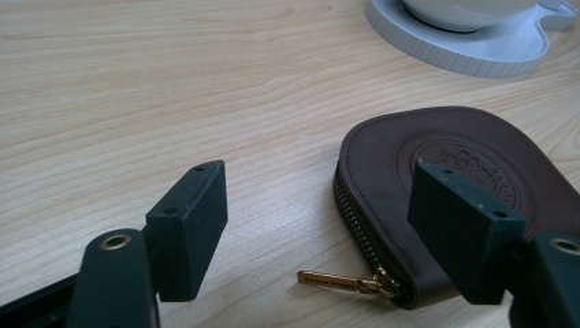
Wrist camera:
range the brown pouch at pixel (385, 172) to the point at (84, 239) ... 5.2 in
closest between the point at (469, 219) and the brown pouch at pixel (385, 172) ... the point at (469, 219)
foreground pick, the point at (397, 249) vs the point at (305, 122) ... the point at (397, 249)
depth at the point at (309, 146) ... 6.7 in
the point at (517, 264) range from camera ... 2.5 in
the point at (84, 239) depth from viewpoint ... 4.8 in
depth to the point at (186, 297) ... 2.8 in
